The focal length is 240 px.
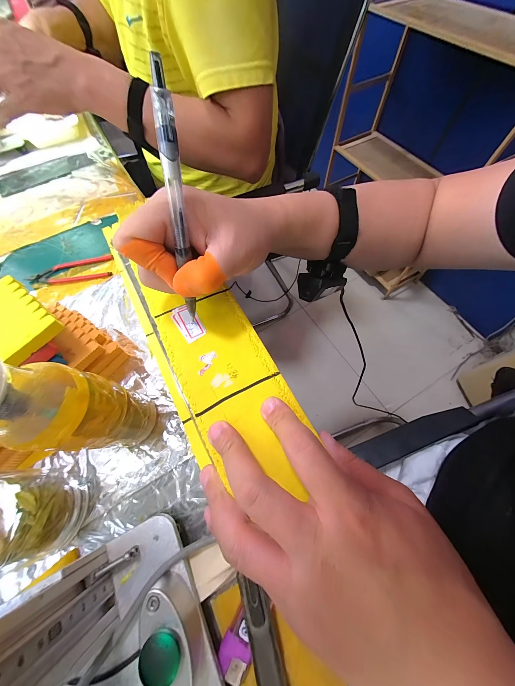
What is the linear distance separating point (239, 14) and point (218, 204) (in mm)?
334

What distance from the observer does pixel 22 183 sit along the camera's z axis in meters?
0.428

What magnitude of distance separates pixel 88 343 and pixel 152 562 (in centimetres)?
19.3

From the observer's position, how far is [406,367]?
3.489ft

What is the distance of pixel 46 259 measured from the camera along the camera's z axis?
1.137ft

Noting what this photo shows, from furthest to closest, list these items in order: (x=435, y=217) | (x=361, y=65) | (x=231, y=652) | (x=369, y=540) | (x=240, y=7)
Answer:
(x=361, y=65), (x=240, y=7), (x=435, y=217), (x=231, y=652), (x=369, y=540)

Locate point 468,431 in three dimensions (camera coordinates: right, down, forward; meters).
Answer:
(0.324, 0.136, 0.361)

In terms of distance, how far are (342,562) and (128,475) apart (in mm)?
200

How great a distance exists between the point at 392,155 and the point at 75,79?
1199mm

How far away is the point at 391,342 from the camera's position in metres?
1.122

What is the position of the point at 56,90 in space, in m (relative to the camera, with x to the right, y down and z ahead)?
(-0.286, -0.360, 0.335)

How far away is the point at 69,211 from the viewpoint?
388mm

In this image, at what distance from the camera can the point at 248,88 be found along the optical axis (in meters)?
0.339

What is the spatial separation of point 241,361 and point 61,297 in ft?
0.950

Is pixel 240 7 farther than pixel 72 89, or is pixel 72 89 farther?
pixel 72 89

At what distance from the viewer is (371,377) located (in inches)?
40.43

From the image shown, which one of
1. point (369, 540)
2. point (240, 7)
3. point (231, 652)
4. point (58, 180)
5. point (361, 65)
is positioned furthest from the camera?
point (361, 65)

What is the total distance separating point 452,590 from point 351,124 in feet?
4.834

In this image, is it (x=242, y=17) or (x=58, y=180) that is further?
(x=58, y=180)

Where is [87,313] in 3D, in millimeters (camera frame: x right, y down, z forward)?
(-221, -38, 305)

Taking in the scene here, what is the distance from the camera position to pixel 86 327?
25.2 centimetres

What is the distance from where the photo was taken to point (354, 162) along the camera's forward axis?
1.076 m

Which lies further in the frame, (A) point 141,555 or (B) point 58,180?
(B) point 58,180
